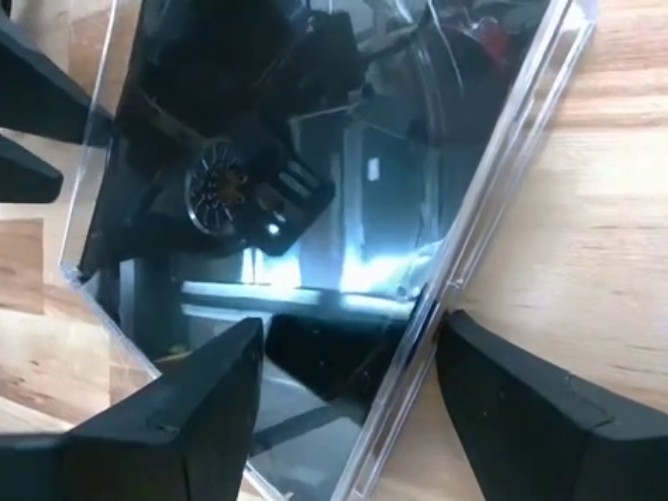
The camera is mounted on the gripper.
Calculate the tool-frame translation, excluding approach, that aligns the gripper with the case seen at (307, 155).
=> left by 0.012 metres / up by 0.039 metres
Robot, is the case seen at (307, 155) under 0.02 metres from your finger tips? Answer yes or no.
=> no
